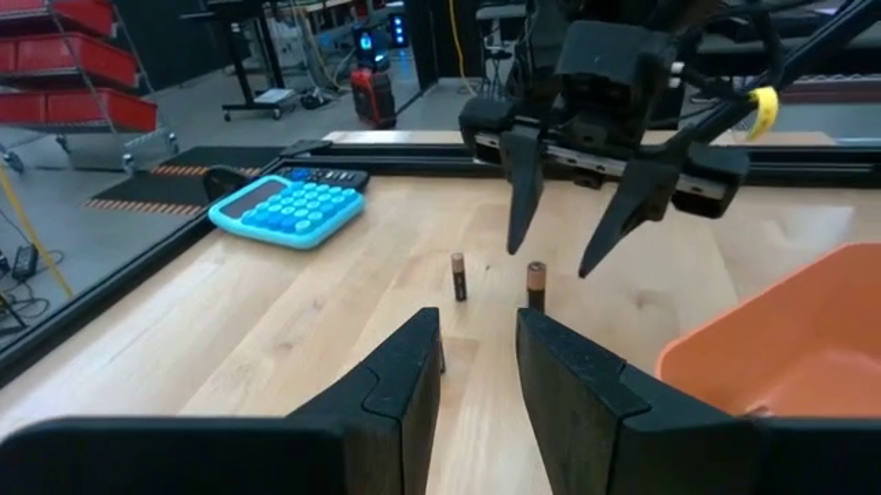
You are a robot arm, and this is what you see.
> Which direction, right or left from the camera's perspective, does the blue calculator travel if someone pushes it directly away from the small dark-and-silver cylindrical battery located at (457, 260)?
left
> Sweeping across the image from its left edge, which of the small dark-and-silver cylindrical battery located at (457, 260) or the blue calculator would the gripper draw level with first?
the blue calculator
